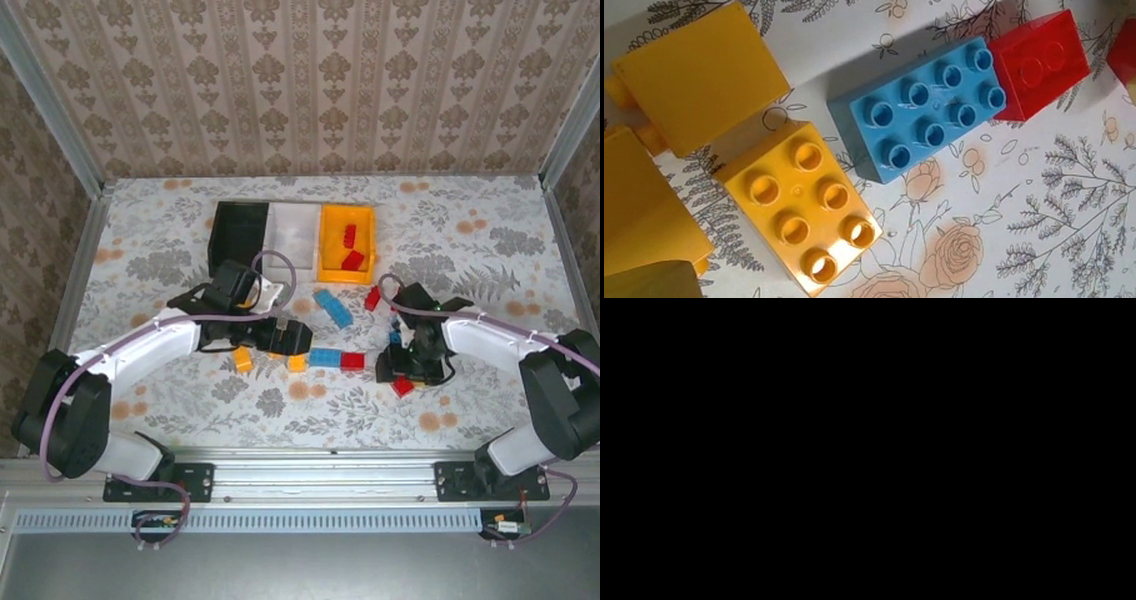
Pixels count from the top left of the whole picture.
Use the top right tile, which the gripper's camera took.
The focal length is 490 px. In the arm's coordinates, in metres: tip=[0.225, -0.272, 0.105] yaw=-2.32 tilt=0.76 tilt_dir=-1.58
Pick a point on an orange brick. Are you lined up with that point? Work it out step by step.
Orange brick: at (804, 206)
Where the gripper would land if lowered vertically: (809, 219)
Offset right in the image ≈ -0.001 m
Offset up in the image ≈ 0.004 m
Image right, in the arm's axes = (cos(yaw), sin(yaw)) = (cos(-2.32), sin(-2.32)) = (-0.681, -0.732)
Image up, in the arm's axes = (-sin(yaw), cos(yaw)) = (0.732, -0.681)
Move = offset right × image right + offset up × image up = -0.001 × (-0.681, -0.732) + 0.004 × (0.732, -0.681) = (0.004, -0.002) m
Target = tip + move = (0.225, -0.272) + (0.004, -0.002) = (0.229, -0.274) m
Distance to move = √(0.004² + (-0.002)²) = 0.004 m
Lined up (within 0.02 m)? 0.004 < 0.02, so yes
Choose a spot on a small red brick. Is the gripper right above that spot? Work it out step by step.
Small red brick: at (1040, 63)
Where the gripper would land if lowered vertically: (809, 219)
Offset right in the image ≈ 0.100 m
Offset up in the image ≈ 0.053 m
Image right, in the arm's axes = (cos(yaw), sin(yaw)) = (cos(-2.32), sin(-2.32)) = (-0.681, -0.732)
Image up, in the arm's axes = (-sin(yaw), cos(yaw)) = (0.732, -0.681)
Move = offset right × image right + offset up × image up = 0.100 × (-0.681, -0.732) + 0.053 × (0.732, -0.681) = (-0.029, -0.109) m
Target = tip + move = (0.225, -0.272) + (-0.029, -0.109) = (0.196, -0.381) m
Distance to move = √((-0.029)² + (-0.109)²) = 0.113 m
Lined up (within 0.02 m)? 0.113 ≥ 0.02, so no
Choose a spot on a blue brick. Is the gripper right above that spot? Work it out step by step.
Blue brick: at (922, 107)
Where the gripper would land if lowered vertically: (809, 219)
Offset right in the image ≈ 0.042 m
Offset up in the image ≈ 0.035 m
Image right, in the arm's axes = (cos(yaw), sin(yaw)) = (cos(-2.32), sin(-2.32)) = (-0.681, -0.732)
Image up, in the arm's axes = (-sin(yaw), cos(yaw)) = (0.732, -0.681)
Move = offset right × image right + offset up × image up = 0.042 × (-0.681, -0.732) + 0.035 × (0.732, -0.681) = (-0.003, -0.055) m
Target = tip + move = (0.225, -0.272) + (-0.003, -0.055) = (0.222, -0.327) m
Distance to move = √((-0.003)² + (-0.055)²) = 0.055 m
Lined up (within 0.02 m)? 0.055 ≥ 0.02, so no
